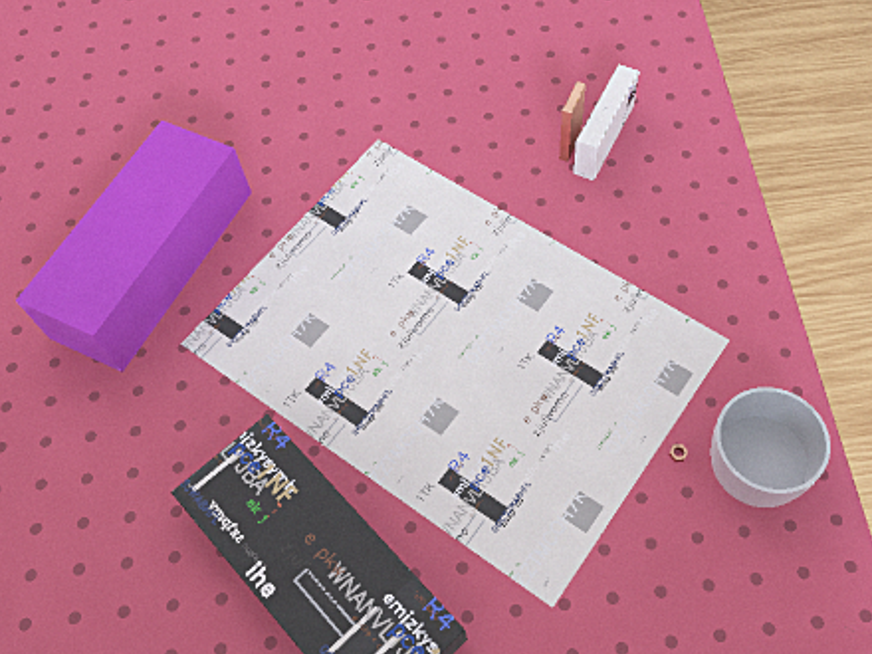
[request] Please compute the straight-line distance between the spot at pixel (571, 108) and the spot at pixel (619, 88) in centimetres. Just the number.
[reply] 5
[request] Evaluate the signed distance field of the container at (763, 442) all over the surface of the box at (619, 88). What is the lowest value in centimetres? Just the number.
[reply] 20
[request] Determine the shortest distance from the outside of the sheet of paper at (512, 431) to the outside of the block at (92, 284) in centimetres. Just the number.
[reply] 2
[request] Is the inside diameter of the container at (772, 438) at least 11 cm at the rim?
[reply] no
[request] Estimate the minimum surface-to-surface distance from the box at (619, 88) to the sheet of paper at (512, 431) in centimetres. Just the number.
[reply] 6
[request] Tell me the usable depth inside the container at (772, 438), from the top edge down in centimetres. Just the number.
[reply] 3
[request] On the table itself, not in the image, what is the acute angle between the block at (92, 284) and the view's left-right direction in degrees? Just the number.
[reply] 63
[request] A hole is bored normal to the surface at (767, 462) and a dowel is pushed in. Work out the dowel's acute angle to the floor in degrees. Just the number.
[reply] 90
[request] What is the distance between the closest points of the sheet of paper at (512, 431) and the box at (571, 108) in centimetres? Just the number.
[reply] 6
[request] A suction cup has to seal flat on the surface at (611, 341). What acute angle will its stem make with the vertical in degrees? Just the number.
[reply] 0
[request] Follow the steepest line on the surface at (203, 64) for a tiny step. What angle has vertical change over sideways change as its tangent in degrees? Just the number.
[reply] 0
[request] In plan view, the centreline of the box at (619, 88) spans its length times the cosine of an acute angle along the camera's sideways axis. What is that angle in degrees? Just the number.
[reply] 63
